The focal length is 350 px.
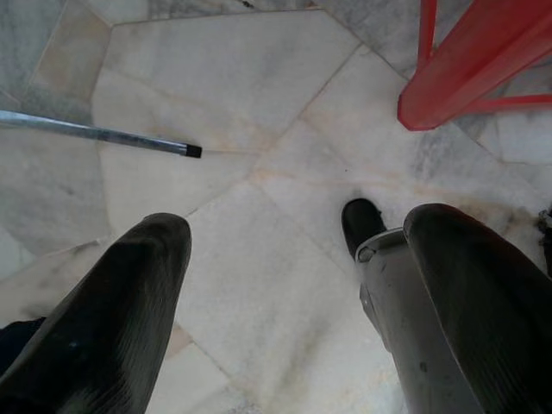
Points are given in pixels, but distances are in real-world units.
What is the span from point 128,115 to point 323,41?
1.284 ft

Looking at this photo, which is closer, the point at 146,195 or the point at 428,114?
the point at 428,114

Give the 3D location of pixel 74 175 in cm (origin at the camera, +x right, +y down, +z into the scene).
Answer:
(-41.5, -6.1, 70.2)

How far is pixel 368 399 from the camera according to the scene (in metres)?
0.639

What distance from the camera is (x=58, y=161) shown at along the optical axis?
2.323ft

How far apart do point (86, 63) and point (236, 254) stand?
1.569 feet

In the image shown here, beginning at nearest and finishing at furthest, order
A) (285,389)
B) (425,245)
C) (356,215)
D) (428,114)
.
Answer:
(425,245) → (428,114) → (356,215) → (285,389)

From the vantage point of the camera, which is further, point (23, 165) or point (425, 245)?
point (23, 165)

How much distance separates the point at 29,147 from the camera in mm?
719

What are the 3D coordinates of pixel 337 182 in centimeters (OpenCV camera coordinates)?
(10.2, -4.2, 62.6)

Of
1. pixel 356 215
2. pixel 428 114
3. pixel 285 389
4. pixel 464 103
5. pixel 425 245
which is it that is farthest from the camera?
pixel 285 389

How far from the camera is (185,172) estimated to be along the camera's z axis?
66.4 centimetres

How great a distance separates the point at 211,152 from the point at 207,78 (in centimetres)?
13.7

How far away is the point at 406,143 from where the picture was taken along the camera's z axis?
608 mm

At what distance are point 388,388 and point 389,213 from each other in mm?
318

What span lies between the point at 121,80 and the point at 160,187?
0.222 metres

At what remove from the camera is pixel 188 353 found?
27.11 inches

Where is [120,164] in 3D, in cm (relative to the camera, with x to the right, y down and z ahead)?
(-31.3, -8.1, 68.3)

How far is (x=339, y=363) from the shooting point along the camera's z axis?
2.105 feet

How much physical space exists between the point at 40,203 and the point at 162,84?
14.24 inches

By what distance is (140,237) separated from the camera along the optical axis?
7.8 centimetres

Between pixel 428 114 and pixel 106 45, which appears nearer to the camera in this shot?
pixel 428 114

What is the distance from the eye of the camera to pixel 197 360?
2.251ft
